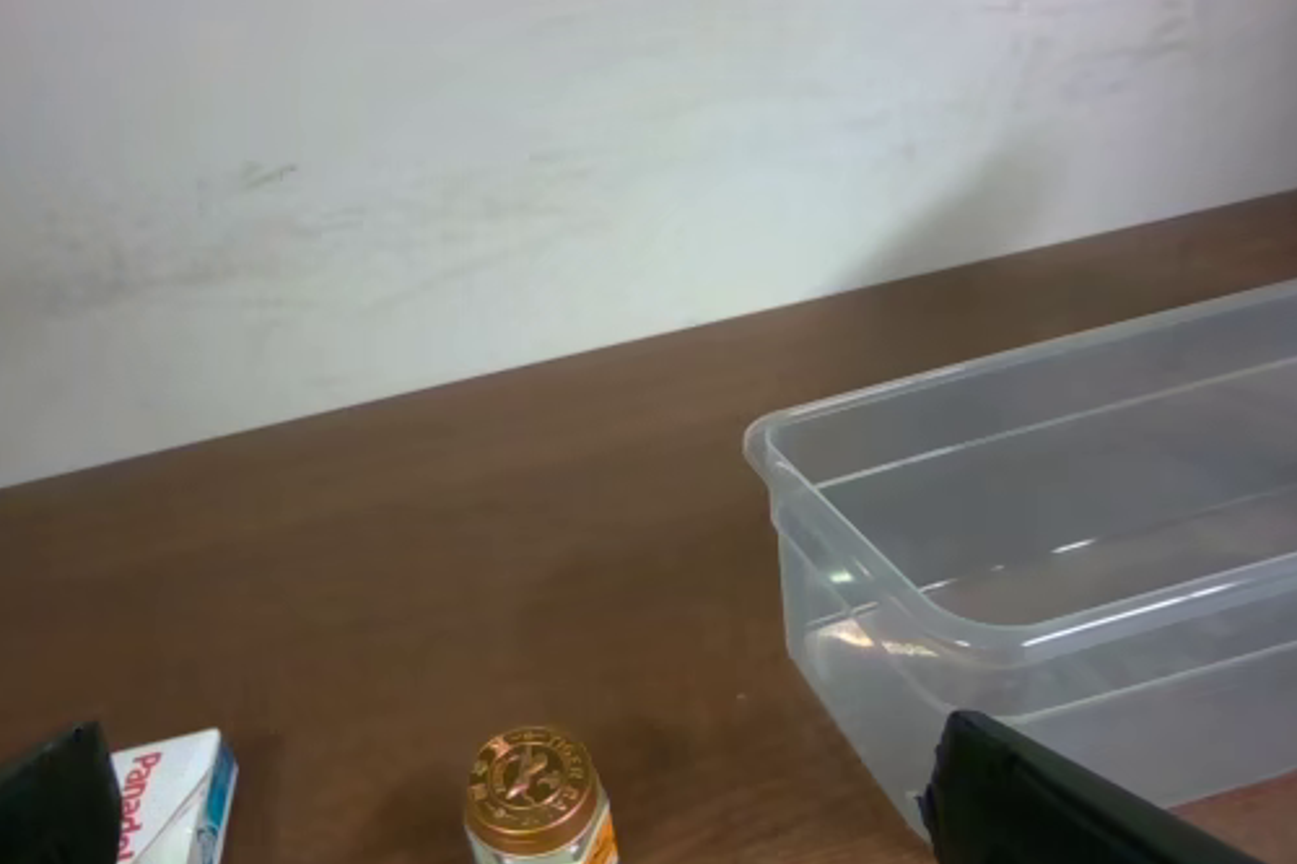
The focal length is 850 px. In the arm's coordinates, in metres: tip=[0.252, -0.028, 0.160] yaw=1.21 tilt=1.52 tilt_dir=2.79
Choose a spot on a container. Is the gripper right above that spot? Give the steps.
Container: at (538, 803)
Where the gripper would land: below the image
Error right in the image ~ -0.018 m
Error up in the image ~ 0.094 m
Image right, in the arm's axes = (cos(yaw), sin(yaw)) = (cos(1.21), sin(1.21)) = (0.353, 0.936)
Image up, in the arm's axes = (-sin(yaw), cos(yaw)) = (-0.936, 0.353)
Move = error right * image right + error up * image up = -0.018 * (0.353, 0.936) + 0.094 * (-0.936, 0.353) = (-0.094, 0.016) m
New position = tip + move = (0.252, -0.028) + (-0.094, 0.016) = (0.158, -0.012) m
Distance to move = sqrt((-0.094)**2 + 0.016**2) = 0.095 m
Lined up (within 0.02 m)? 0.095 >= 0.02, so no
